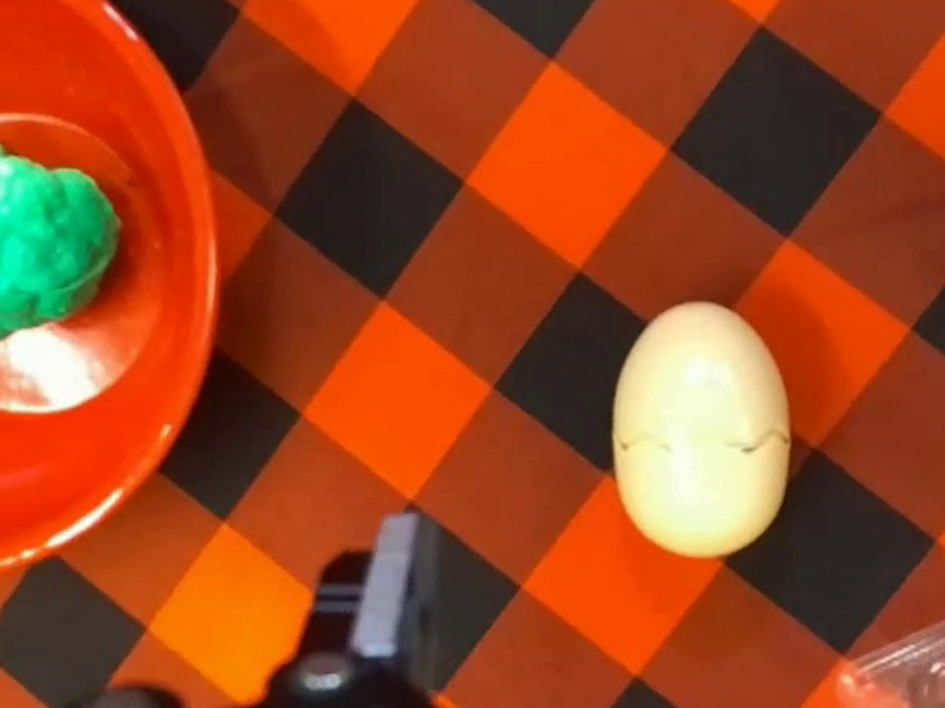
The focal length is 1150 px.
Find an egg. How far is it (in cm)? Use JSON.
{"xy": [704, 407], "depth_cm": 28.3}
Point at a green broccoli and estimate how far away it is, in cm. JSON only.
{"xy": [5, 239], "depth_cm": 29.5}
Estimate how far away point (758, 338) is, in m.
0.296
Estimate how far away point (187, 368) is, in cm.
28.8
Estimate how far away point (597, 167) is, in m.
0.323
